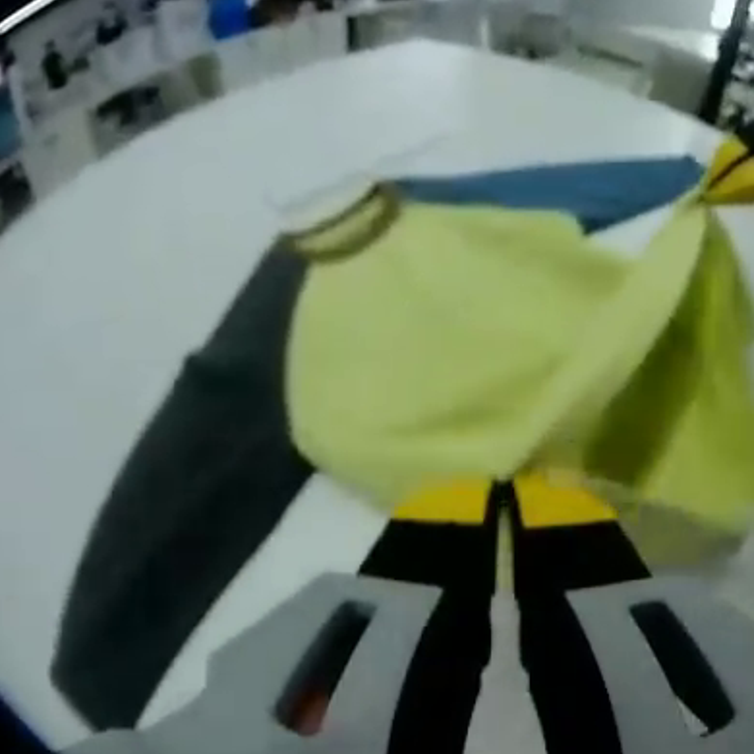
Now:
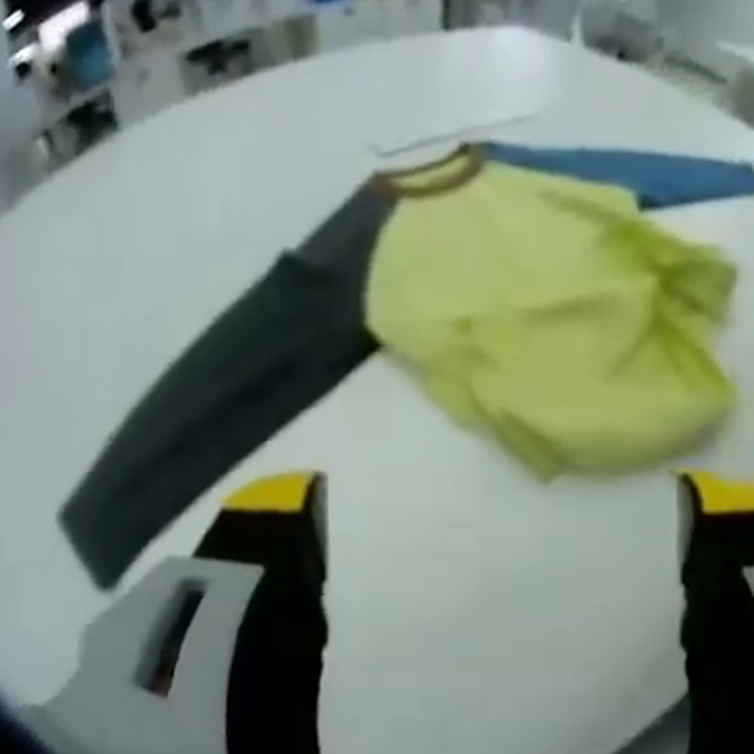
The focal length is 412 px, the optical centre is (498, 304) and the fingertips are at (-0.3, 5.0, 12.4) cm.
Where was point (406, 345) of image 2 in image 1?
[345, 464]
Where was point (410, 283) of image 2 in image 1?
[336, 377]
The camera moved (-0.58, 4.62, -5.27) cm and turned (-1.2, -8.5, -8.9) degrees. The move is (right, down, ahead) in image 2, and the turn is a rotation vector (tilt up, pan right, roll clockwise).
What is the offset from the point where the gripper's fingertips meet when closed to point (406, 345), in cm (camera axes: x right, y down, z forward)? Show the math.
Match in image 1: (345, 464)
Lens distortion: too large to triangulate
Depth ≈ 28.2 cm
Right of the camera = (x - centre x) × depth / focal length = (406 - 498) × 28.2 / 412 = -6.3 cm
Down from the camera = (y - centre y) × depth / focal length = (345 - 304) × 28.2 / 412 = 2.8 cm
Offset = (right, down, depth) - fingertips = (-6.3, 2.8, 28.2) - (-0.3, 5.0, 12.4) = (-6.0, -2.2, 15.8) cm
Between the fingers? no
